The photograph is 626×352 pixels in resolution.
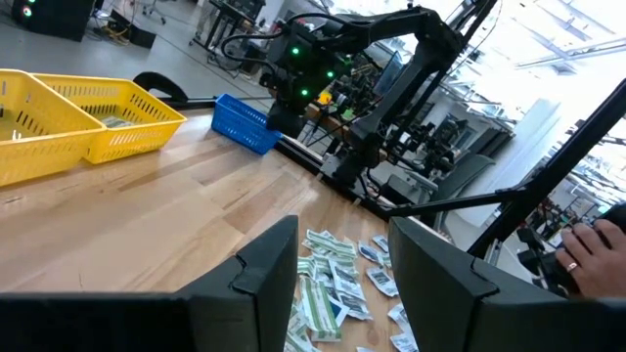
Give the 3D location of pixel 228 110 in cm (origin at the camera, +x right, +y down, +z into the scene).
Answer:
(-16.9, -13.5, 61.9)

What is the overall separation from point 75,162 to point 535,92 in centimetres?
468.7

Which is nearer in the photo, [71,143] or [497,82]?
[71,143]

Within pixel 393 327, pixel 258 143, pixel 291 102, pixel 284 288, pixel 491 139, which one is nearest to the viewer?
pixel 284 288

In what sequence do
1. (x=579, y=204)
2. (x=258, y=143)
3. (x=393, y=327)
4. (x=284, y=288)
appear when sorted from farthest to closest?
1. (x=579, y=204)
2. (x=258, y=143)
3. (x=393, y=327)
4. (x=284, y=288)

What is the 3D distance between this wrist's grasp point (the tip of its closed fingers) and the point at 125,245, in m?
0.263

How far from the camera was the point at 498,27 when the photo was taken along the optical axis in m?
3.860

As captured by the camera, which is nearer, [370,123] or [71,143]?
[71,143]

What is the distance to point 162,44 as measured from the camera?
4.284 metres

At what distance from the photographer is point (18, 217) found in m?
0.257

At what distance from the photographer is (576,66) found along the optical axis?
359.2 cm

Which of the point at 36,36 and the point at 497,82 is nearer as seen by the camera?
the point at 36,36

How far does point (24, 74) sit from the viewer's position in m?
0.324

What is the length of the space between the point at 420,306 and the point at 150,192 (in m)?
0.371

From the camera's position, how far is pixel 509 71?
13.019 ft

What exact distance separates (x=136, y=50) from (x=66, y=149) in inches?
153.84

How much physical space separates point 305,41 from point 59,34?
124.22 inches

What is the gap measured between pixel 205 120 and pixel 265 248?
0.647 m

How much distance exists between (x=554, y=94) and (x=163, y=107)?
454.6cm

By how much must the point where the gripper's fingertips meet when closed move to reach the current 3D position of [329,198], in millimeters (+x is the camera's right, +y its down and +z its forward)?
(20, 24, 570)

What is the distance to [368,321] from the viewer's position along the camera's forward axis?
395mm

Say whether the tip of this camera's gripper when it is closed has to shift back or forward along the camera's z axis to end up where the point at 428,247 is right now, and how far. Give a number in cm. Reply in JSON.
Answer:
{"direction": "back", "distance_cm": 3.0}

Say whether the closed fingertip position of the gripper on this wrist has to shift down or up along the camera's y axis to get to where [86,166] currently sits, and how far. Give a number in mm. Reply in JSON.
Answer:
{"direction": "up", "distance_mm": 33}

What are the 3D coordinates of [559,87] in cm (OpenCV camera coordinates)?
(288.1, -107.7, 368.9)

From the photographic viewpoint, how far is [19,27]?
239.7cm

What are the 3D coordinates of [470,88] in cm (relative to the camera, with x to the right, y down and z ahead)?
(205.5, -119.4, 415.5)

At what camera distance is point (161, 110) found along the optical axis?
46.6cm
